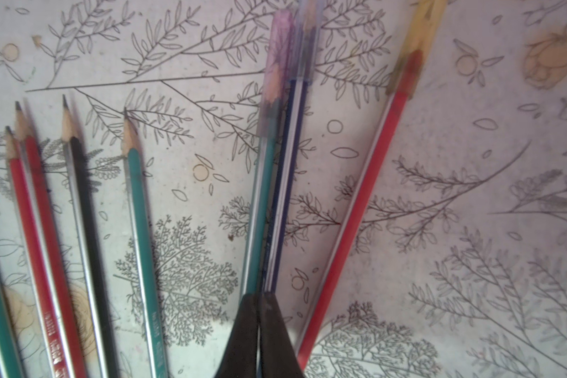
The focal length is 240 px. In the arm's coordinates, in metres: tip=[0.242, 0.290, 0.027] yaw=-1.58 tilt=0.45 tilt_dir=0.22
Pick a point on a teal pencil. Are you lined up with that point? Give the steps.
Teal pencil: pixel (259, 204)
Where the gripper would land: (262, 289)
Offset right in the picture ≈ -0.001 m
Offset up in the picture ≈ 0.038 m
Picture right, in the arm's axes = (cos(yaw), sin(yaw)) = (cos(-1.58), sin(-1.58)) = (-0.009, -1.000)
Picture up, in the arm's axes = (-sin(yaw), cos(yaw)) = (1.000, -0.009)
Move = offset right × picture right + offset up × picture up = -0.001 × (-0.009, -1.000) + 0.038 × (1.000, -0.009) = (0.038, 0.001) m
Target = tip + move = (0.242, 0.290) + (0.038, 0.001) = (0.280, 0.291) m
Distance to move = √(0.038² + 0.001²) = 0.038 m
Lined up (within 0.02 m)? 0.038 ≥ 0.02, so no
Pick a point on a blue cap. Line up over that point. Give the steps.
Blue cap: pixel (308, 18)
Where the gripper would land: (262, 289)
Offset right in the picture ≈ 0.019 m
Offset up in the picture ≈ 0.111 m
Picture right, in the arm's axes = (cos(yaw), sin(yaw)) = (cos(-1.58), sin(-1.58)) = (-0.009, -1.000)
Picture up, in the arm's axes = (-sin(yaw), cos(yaw)) = (1.000, -0.009)
Move = offset right × picture right + offset up × picture up = 0.019 × (-0.009, -1.000) + 0.111 × (1.000, -0.009) = (0.111, -0.020) m
Target = tip + move = (0.242, 0.290) + (0.111, -0.020) = (0.353, 0.270) m
Distance to move = √(0.111² + (-0.020)²) = 0.113 m
Lined up to begin with (within 0.02 m)? 0.113 ≥ 0.02, so no
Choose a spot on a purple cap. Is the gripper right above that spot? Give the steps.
Purple cap: pixel (279, 44)
Where the gripper would land: (262, 289)
Offset right in the picture ≈ 0.007 m
Offset up in the picture ≈ 0.101 m
Picture right, in the arm's axes = (cos(yaw), sin(yaw)) = (cos(-1.58), sin(-1.58)) = (-0.009, -1.000)
Picture up, in the arm's axes = (-sin(yaw), cos(yaw)) = (1.000, -0.009)
Move = offset right × picture right + offset up × picture up = 0.007 × (-0.009, -1.000) + 0.101 × (1.000, -0.009) = (0.101, -0.008) m
Target = tip + move = (0.242, 0.290) + (0.101, -0.008) = (0.343, 0.282) m
Distance to move = √(0.101² + (-0.008)²) = 0.101 m
Lined up (within 0.02 m)? 0.101 ≥ 0.02, so no
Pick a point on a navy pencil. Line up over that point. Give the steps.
Navy pencil: pixel (285, 185)
Where the gripper would land: (262, 289)
Offset right in the picture ≈ 0.011 m
Offset up in the picture ≈ 0.046 m
Picture right, in the arm's axes = (cos(yaw), sin(yaw)) = (cos(-1.58), sin(-1.58)) = (-0.009, -1.000)
Picture up, in the arm's axes = (-sin(yaw), cos(yaw)) = (1.000, -0.009)
Move = offset right × picture right + offset up × picture up = 0.011 × (-0.009, -1.000) + 0.046 × (1.000, -0.009) = (0.046, -0.011) m
Target = tip + move = (0.242, 0.290) + (0.046, -0.011) = (0.288, 0.279) m
Distance to move = √(0.046² + (-0.011)²) = 0.047 m
Lined up to begin with (within 0.02 m)? 0.047 ≥ 0.02, so no
